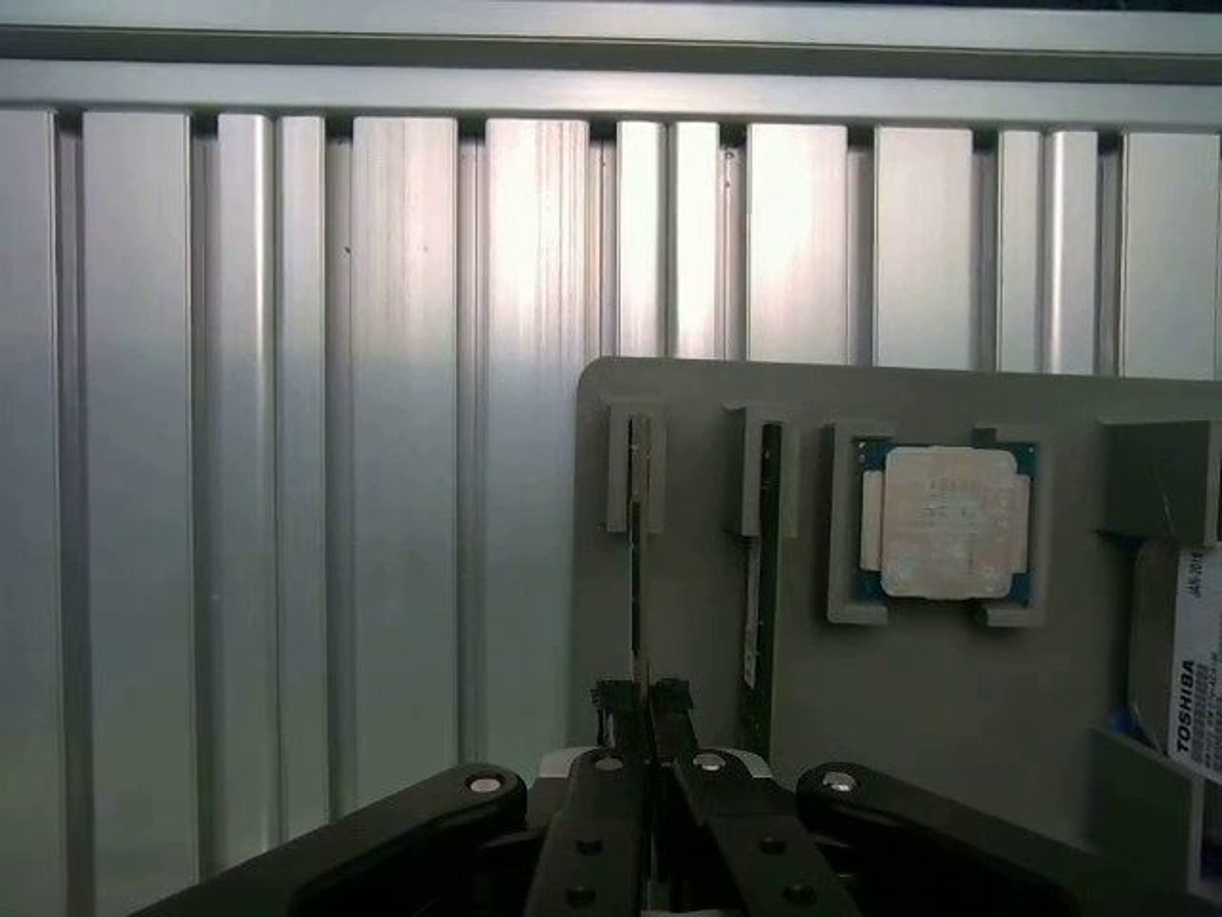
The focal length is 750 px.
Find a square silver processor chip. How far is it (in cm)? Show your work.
Location: (951, 543)
Opposite edges: (950, 599), (955, 448)
Size in pixels = √((955 − 950)² + (599 − 448)²) = 151 px
Actual size ≈ 4.3 cm
Depth = focal length × actual size / size in pixels = 750 × 4.3 / 151 = 21.4 cm
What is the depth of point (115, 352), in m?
0.22
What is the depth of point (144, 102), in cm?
22.4
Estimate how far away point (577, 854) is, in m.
0.08
